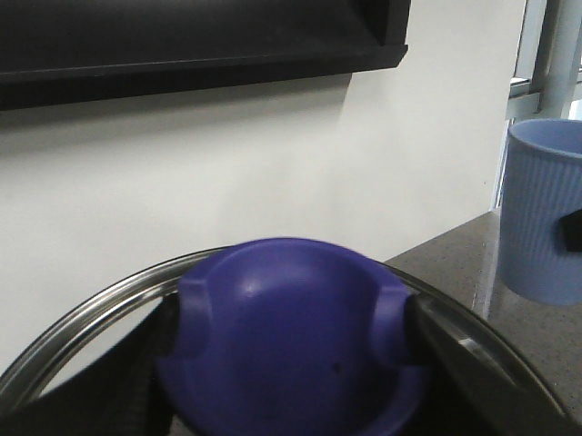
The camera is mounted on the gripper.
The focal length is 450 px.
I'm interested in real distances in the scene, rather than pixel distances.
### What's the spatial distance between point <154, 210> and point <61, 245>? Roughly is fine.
8 cm.

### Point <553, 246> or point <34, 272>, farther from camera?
Point <34, 272>.

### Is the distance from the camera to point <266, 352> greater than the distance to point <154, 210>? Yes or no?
No.

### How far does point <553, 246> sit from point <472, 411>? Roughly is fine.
23 cm.

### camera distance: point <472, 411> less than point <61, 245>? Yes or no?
Yes.

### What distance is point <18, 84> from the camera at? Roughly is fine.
27 cm.

